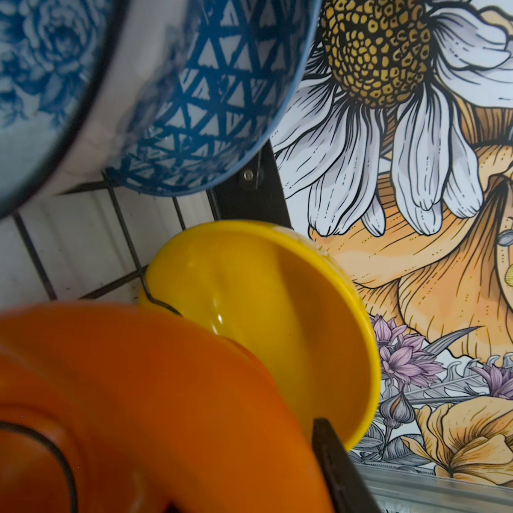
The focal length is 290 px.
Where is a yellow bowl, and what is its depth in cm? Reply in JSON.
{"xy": [255, 308], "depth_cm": 14.4}
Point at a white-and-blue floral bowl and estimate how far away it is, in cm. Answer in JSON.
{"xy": [10, 88], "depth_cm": 8.4}
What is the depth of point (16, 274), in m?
0.097
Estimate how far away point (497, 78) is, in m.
0.221
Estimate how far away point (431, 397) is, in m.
0.382
